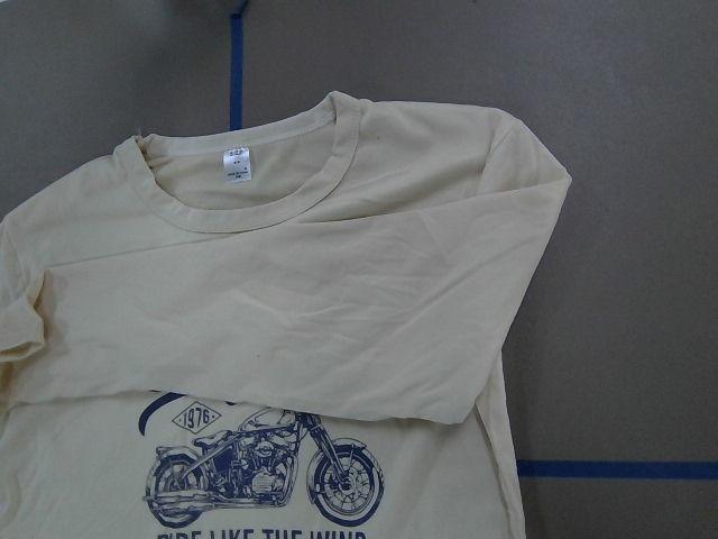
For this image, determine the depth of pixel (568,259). Estimated at 33.7 cm.
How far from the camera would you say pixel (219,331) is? Maybe 37.7 cm.
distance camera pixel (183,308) Maybe 38.7 cm.
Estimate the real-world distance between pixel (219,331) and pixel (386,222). They're about 14.4 cm apart.
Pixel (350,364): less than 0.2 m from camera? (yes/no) no
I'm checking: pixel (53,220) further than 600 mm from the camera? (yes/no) no
